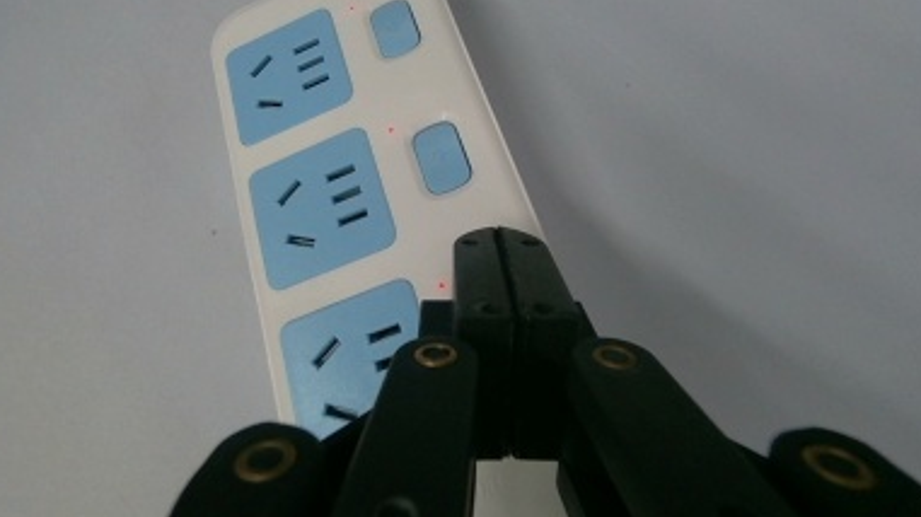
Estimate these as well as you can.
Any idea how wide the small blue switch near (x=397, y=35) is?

1.1 cm

